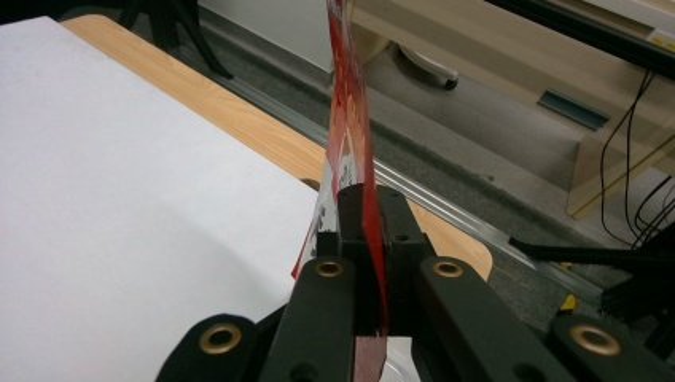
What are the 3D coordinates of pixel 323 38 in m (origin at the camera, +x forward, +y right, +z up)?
(1.488, -0.056, 0.655)

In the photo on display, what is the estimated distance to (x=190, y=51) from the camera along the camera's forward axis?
5.291 ft

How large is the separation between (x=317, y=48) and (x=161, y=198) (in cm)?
131.7

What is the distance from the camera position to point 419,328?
0.075 m

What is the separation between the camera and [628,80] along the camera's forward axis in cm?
102.6

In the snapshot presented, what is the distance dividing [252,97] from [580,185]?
1.405 m

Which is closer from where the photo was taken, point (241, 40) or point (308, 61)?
point (308, 61)

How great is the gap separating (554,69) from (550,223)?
571mm

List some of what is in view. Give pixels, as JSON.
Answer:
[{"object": "thin red packet", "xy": [347, 120]}]

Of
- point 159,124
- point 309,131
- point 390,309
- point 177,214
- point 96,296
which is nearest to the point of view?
point 390,309

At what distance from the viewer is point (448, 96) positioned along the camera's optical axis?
1.745 m

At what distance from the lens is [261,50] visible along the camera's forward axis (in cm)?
169.5

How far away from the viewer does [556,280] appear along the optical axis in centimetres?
115.5

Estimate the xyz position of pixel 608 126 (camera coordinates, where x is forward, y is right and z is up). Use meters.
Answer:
(1.121, 0.889, 0.210)

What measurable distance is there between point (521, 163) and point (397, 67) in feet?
2.589

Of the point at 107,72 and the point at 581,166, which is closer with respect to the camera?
the point at 107,72

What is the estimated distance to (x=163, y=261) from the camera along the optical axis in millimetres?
345

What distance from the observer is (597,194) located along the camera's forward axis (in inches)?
48.91
